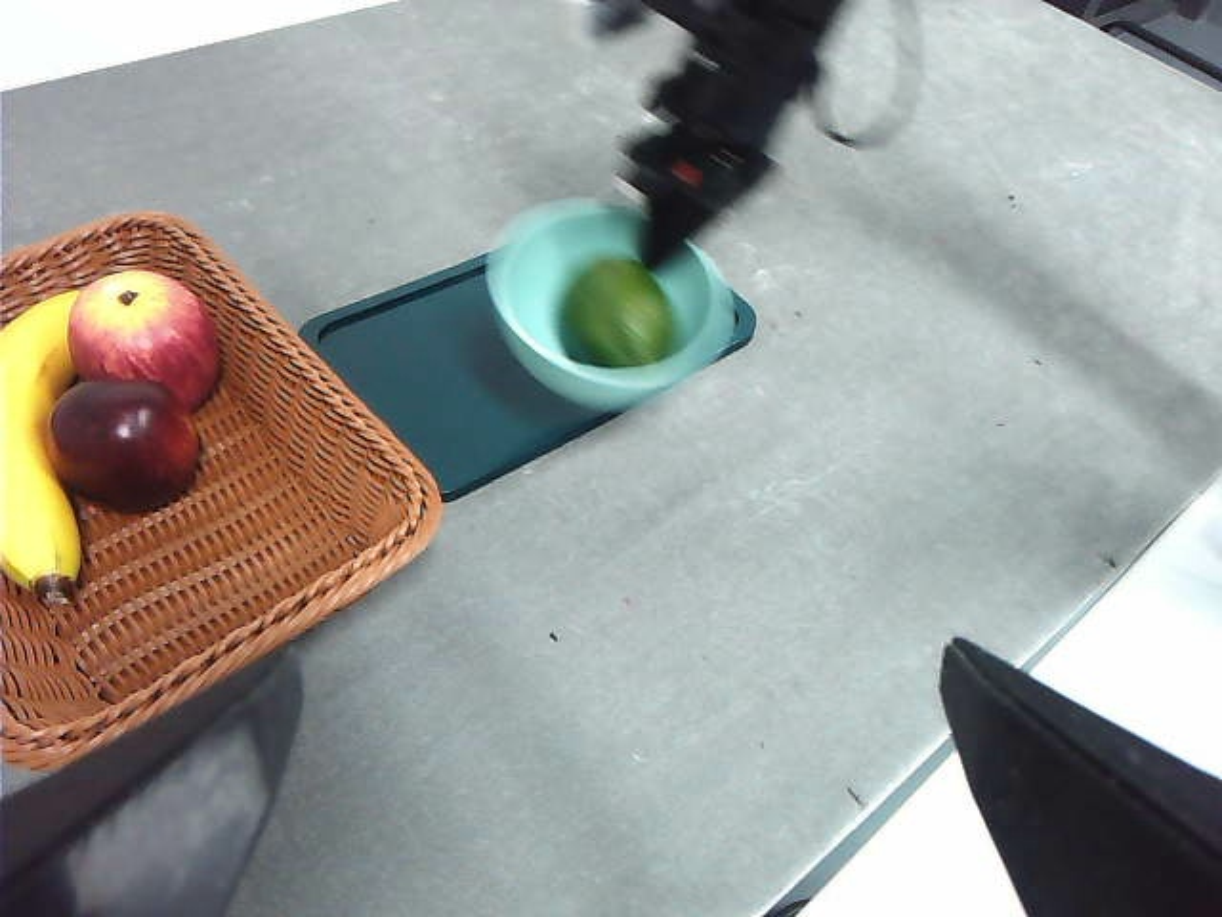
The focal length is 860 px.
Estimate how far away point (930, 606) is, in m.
0.47
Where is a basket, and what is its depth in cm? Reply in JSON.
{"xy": [212, 554], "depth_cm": 42.9}
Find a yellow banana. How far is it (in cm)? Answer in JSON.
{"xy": [29, 480], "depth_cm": 40.0}
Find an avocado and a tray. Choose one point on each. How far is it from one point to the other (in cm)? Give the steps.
Avocado: pixel (621, 316), depth ~ 50.4 cm
Tray: pixel (449, 383), depth ~ 52.5 cm
Gap across the image ~ 11.1 cm
Depth gap = 52.5 - 50.4 = 2.1 cm
Total distance = sqrt(gap across the image**2 + depth gap**2) = sqrt(11.1**2 + 2.1**2) = 11.3 cm
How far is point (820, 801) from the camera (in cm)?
39.6
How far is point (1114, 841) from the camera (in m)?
0.08
